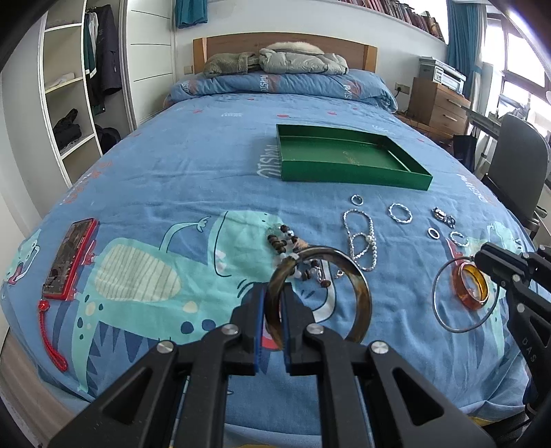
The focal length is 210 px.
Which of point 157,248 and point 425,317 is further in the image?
point 157,248

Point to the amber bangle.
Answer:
(472, 286)

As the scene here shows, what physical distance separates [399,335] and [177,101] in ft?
5.035

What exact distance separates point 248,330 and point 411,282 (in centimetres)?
21.4

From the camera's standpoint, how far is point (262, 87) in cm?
109.4

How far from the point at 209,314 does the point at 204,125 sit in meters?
0.588

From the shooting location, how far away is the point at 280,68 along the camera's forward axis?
1021 mm

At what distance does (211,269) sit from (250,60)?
4.572 feet

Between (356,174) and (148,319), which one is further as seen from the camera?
(356,174)

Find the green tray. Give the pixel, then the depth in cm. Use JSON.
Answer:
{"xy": [344, 172], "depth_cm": 31.6}

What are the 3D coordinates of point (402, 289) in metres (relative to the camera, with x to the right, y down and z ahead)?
(0.146, 0.064, 0.198)

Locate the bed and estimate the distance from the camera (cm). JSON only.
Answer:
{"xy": [172, 165], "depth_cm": 37.8}

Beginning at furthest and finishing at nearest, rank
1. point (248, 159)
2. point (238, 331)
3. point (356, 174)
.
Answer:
1. point (248, 159)
2. point (356, 174)
3. point (238, 331)

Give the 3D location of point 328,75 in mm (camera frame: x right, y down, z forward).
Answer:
(364, -1030, 1075)

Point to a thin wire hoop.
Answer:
(439,303)

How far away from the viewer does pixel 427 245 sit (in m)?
0.236

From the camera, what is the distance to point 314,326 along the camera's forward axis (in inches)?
3.08

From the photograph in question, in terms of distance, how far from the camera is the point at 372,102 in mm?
1141

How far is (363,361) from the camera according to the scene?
2.37 inches

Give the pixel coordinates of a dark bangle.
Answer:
[358, 293]

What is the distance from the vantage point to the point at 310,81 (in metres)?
1.073

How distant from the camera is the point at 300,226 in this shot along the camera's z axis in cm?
26.2
